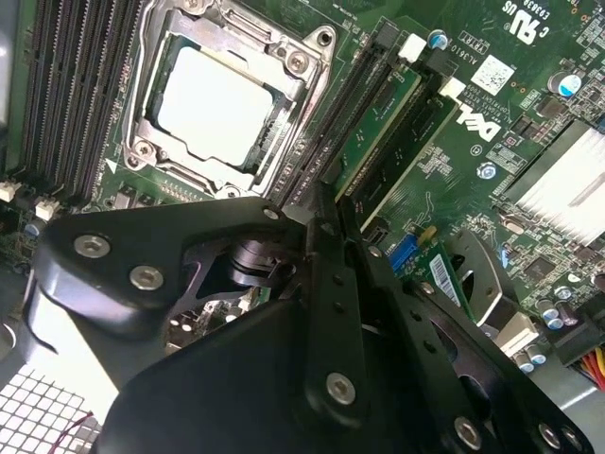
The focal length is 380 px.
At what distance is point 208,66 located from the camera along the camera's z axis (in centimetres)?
15.3

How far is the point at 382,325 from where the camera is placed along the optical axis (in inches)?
3.88

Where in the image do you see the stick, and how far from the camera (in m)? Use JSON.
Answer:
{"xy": [379, 132], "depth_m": 0.150}

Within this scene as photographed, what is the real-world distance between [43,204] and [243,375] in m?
0.17

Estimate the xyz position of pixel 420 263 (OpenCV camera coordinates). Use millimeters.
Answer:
(56, 18, 175)

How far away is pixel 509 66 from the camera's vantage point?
14.9 centimetres

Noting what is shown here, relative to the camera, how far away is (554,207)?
162 millimetres

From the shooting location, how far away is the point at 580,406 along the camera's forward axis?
20.0 centimetres

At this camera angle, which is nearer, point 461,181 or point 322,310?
point 322,310

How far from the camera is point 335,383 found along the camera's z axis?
6.6cm

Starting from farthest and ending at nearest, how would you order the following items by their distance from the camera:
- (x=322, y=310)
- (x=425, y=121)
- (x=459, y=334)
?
(x=425, y=121)
(x=459, y=334)
(x=322, y=310)

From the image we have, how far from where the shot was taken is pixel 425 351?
84 mm

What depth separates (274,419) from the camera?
6.2 cm

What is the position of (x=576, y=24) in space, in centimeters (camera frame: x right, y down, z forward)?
(10.3, -7.5, 13.9)

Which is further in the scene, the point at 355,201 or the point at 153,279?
the point at 355,201

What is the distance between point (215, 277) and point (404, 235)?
4.59 inches

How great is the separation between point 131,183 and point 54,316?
133 mm

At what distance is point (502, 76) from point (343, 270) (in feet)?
0.37
